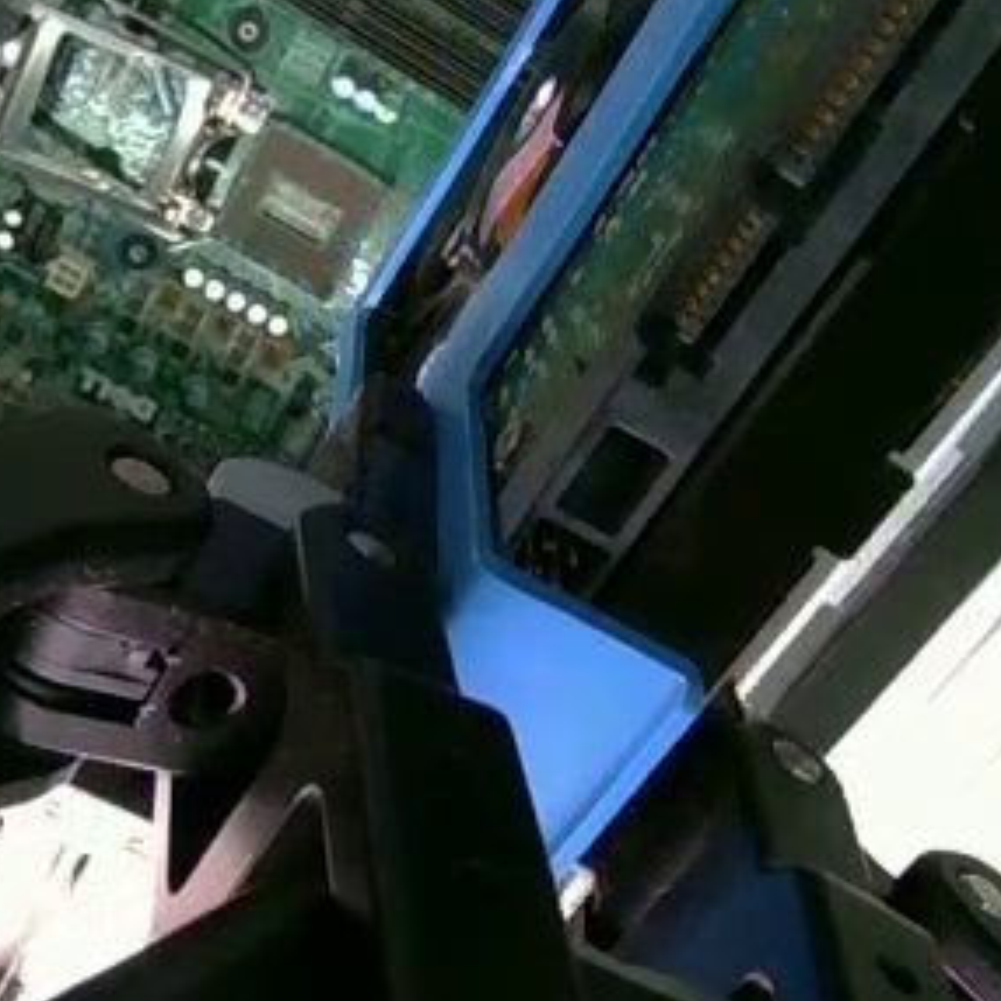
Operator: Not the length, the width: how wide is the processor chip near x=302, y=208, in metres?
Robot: 0.040 metres.
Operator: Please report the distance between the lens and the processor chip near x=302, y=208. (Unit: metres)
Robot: 0.419 metres.
